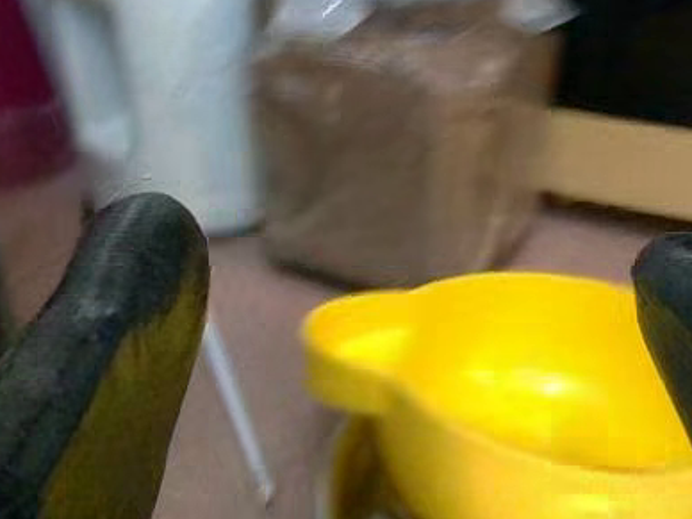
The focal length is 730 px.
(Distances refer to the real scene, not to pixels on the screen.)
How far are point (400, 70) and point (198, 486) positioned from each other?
0.16 m

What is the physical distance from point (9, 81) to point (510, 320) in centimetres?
30.6

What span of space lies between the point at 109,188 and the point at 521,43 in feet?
0.71

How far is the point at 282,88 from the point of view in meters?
0.29

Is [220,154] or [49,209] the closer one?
[220,154]

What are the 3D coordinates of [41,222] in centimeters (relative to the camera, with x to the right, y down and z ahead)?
(-16.3, -2.0, 39.2)

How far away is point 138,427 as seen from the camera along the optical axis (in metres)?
0.08

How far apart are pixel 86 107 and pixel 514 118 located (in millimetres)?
206

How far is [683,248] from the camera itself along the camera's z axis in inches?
3.65

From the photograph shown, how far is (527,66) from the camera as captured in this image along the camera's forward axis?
10.96 inches

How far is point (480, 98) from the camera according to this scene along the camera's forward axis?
263 millimetres

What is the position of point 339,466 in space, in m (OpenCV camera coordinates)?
(-0.002, 0.058, 0.203)

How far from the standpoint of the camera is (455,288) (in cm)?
23.5

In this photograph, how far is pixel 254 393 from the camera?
275mm

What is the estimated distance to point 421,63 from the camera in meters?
0.26

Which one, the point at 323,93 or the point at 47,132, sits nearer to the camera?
the point at 323,93

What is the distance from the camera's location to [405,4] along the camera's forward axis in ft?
0.85

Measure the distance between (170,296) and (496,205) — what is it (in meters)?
0.23

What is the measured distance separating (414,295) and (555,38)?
14.4 centimetres

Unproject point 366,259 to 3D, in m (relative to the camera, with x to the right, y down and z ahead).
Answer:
(0.009, 0.000, 0.310)

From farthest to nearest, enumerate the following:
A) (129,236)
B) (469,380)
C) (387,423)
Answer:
(469,380)
(387,423)
(129,236)

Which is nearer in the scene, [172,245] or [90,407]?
[90,407]

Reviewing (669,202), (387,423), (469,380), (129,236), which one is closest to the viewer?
(129,236)
